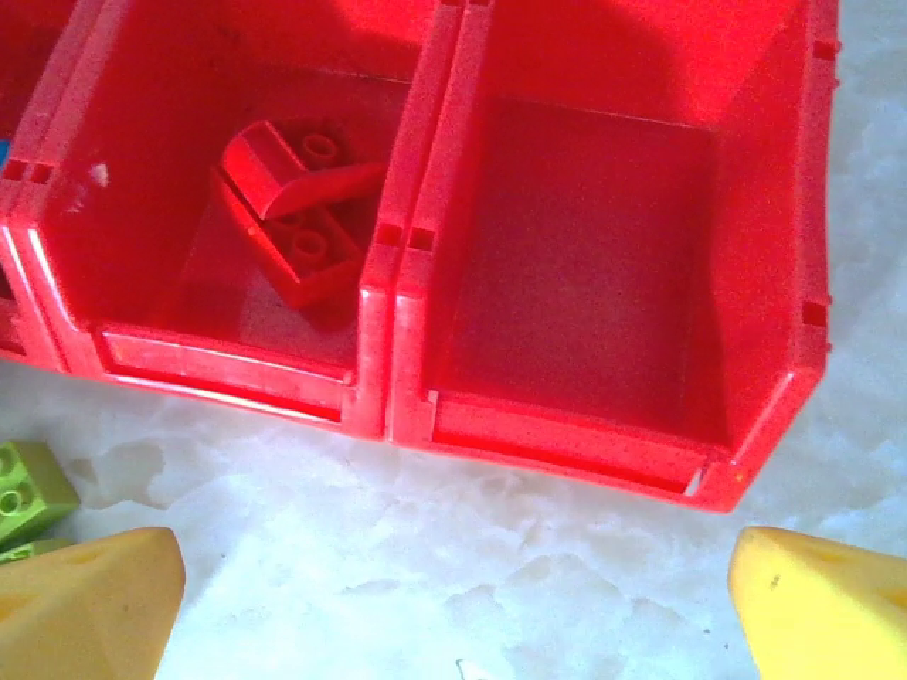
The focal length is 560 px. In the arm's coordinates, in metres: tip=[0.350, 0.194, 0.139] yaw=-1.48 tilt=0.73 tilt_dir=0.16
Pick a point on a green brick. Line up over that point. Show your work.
Green brick: pixel (29, 489)
Going straight down, the gripper lands at: (475, 526)
Offset right in the image ≈ -0.166 m
Offset up in the image ≈ 0.014 m
Image right, in the arm's axes = (cos(yaw), sin(yaw)) = (cos(-1.48), sin(-1.48)) = (0.091, -0.996)
Image up, in the arm's axes = (-sin(yaw), cos(yaw)) = (0.996, 0.091)
Move = offset right * image right + offset up * image up = -0.166 * (0.091, -0.996) + 0.014 * (0.996, 0.091) = (-0.001, 0.167) m
New position = tip + move = (0.350, 0.194) + (-0.001, 0.167) = (0.349, 0.361) m
Distance to move = sqrt((-0.001)^2 + 0.167^2) = 0.167 m
Lined up to begin with (within 0.02 m)? 0.167 >= 0.02, so no
